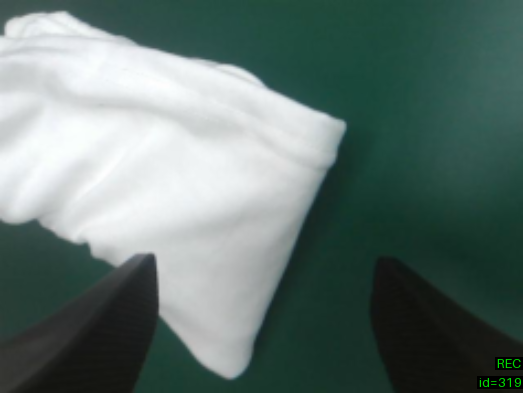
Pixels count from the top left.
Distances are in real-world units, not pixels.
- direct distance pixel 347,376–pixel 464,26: 5.7 inches
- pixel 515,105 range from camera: 5.3 inches
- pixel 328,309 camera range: 6.9 inches
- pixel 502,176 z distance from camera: 5.4 inches
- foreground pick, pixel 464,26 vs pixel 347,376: pixel 464,26
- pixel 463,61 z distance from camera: 5.6 inches
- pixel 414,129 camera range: 6.0 inches
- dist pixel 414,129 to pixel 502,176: 1.3 inches
